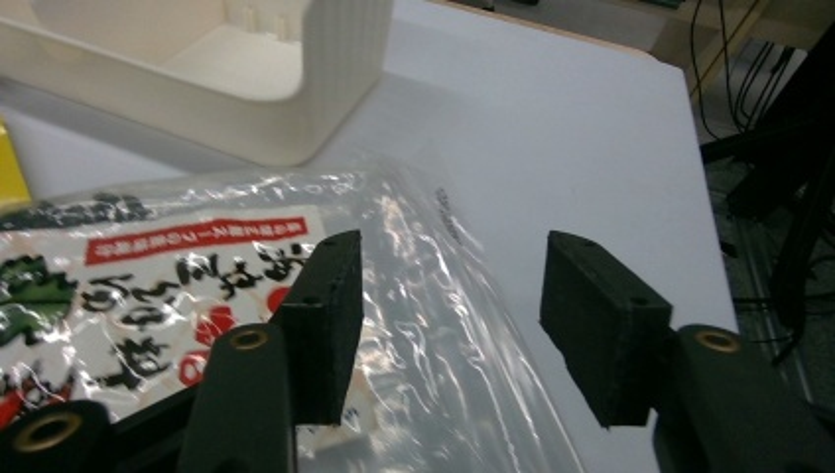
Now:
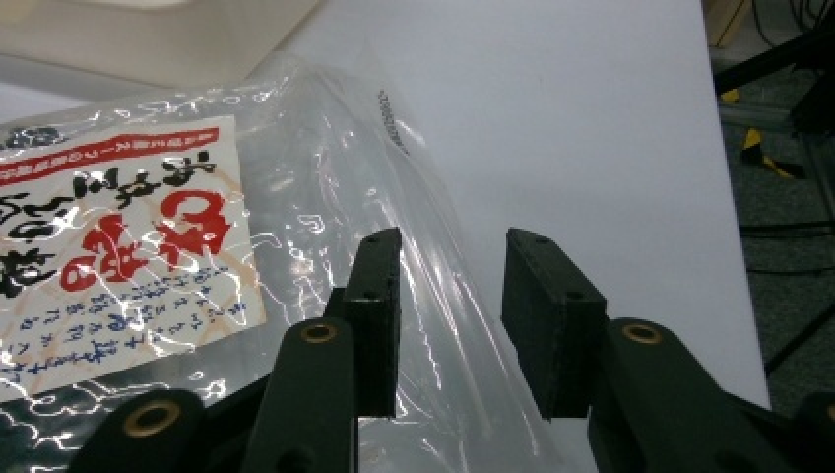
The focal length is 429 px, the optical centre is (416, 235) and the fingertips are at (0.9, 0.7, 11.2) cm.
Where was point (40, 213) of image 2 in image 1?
[148, 299]
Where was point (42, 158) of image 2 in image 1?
[139, 236]
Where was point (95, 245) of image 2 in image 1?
[207, 338]
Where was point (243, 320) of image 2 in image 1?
[356, 426]
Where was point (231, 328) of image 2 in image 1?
[347, 434]
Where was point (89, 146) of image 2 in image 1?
[186, 227]
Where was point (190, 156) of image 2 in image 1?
[283, 248]
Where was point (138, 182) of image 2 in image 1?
[238, 271]
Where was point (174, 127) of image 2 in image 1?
[263, 212]
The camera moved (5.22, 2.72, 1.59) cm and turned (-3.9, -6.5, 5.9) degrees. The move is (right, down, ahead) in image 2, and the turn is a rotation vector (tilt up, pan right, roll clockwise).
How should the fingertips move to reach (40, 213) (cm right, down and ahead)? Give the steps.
Match in image 1: (148, 299)
Lens distortion: small
With the camera's turn undone = (148, 299) rotated by (3.9, 6.5, -5.9) degrees = (219, 289)
Shift in x = 219 - 40 = 179 px
Pixels from centre = 219 - 416 = -197 px
Depth = (focal length × move right - pixels from centre × move ahead) / shift = (429 × 5.22 - (-197) × 1.59) / 179 = (2239.38 - (-313.23)) / 179 = 2552.61 / 179 = 14.3 cm
Right of the camera ≈ -12.7 cm
Down from the camera ≈ -0.7 cm
Offset = (right, down, depth) - fingertips = (-12.7, -0.7, 14.3) - (0.9, 0.7, 11.2) = (-13.6, -1.4, 3.1) cm
Between the fingers? no
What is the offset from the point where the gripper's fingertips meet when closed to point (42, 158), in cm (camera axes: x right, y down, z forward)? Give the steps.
Match in image 1: (139, 236)
Lens distortion: small
With the camera's turn undone = (139, 236) rotated by (3.9, 6.5, -5.9) degrees = (203, 232)
Shift in x = 203 - 42 = 161 px
Pixels from centre = 203 - 416 = -213 px
Depth = (focal length × move right - pixels from centre × move ahead) / shift = (429 × 5.22 - (-213) × 1.59) / 161 = (2239.38 - (-338.67)) / 161 = 2578.05 / 161 = 16.0 cm
Right of the camera ≈ -14.1 cm
Down from the camera ≈ -2.9 cm
Offset = (right, down, depth) - fingertips = (-14.1, -2.9, 16.0) - (0.9, 0.7, 11.2) = (-15.0, -3.6, 4.8) cm
Between the fingers? no
